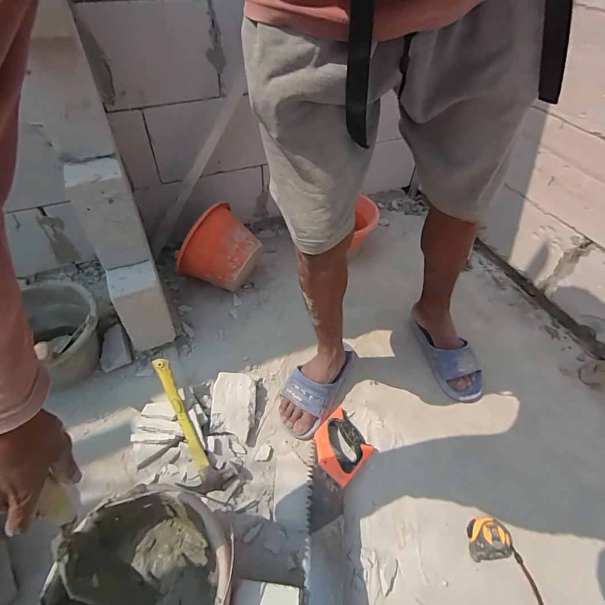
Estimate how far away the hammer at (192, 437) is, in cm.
74.4
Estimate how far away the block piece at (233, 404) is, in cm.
81.6
